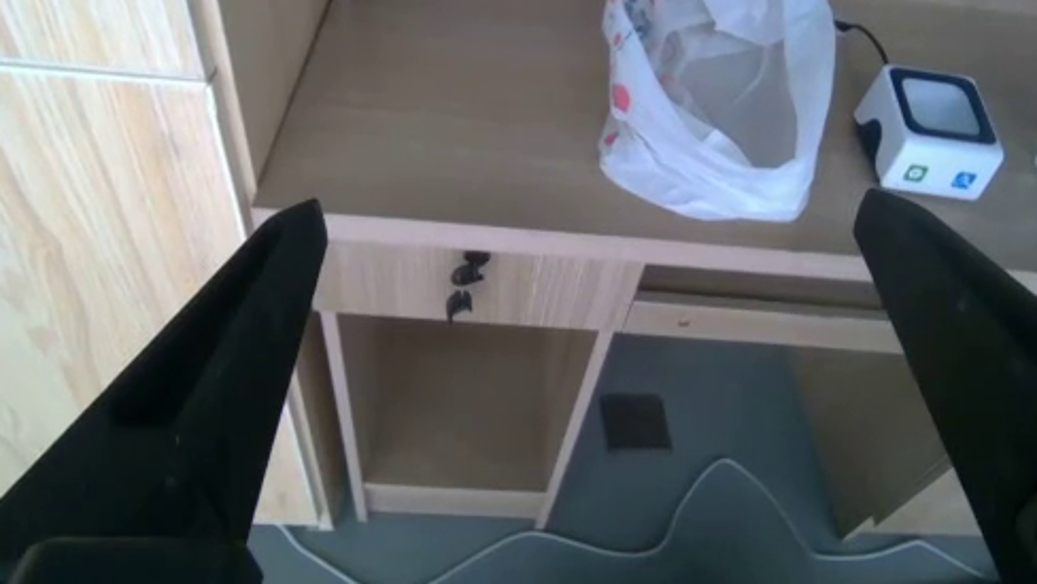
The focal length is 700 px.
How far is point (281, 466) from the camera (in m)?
0.788
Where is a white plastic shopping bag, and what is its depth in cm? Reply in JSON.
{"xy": [715, 66], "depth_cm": 64.6}
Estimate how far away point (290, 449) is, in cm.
76.1
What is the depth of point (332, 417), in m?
0.825
